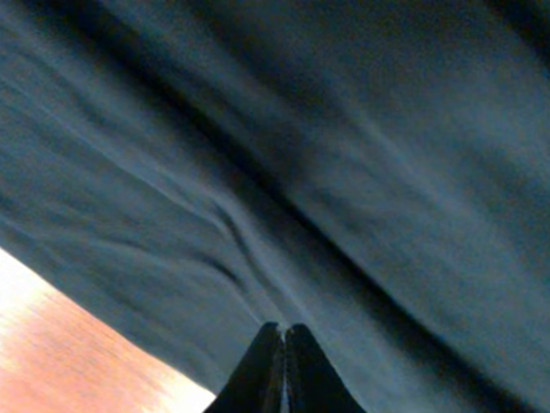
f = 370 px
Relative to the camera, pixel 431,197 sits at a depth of 11.3 cm.
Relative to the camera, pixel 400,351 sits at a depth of 13.9 cm.
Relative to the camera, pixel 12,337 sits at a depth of 20.1 cm.
